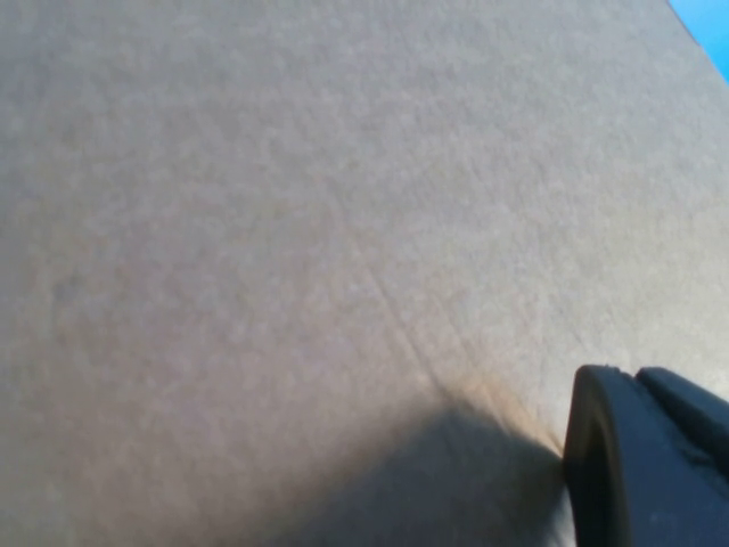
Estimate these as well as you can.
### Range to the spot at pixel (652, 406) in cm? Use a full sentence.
As far as I can tell, the spot at pixel (652, 406) is 10.2 centimetres from the camera.

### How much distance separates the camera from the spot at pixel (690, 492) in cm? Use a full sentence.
The camera is separated from the spot at pixel (690, 492) by 8.0 centimetres.

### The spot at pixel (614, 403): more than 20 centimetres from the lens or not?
no

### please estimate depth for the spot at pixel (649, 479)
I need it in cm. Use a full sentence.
In camera coordinates, the spot at pixel (649, 479) has a depth of 8.2 centimetres.

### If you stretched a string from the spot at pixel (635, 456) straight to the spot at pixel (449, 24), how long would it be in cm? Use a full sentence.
As the crow flies, the spot at pixel (635, 456) to the spot at pixel (449, 24) is 15.0 centimetres.

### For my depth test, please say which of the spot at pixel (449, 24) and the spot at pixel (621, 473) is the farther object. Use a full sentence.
Between the spot at pixel (449, 24) and the spot at pixel (621, 473), the greater distance from the camera belongs to the spot at pixel (449, 24).

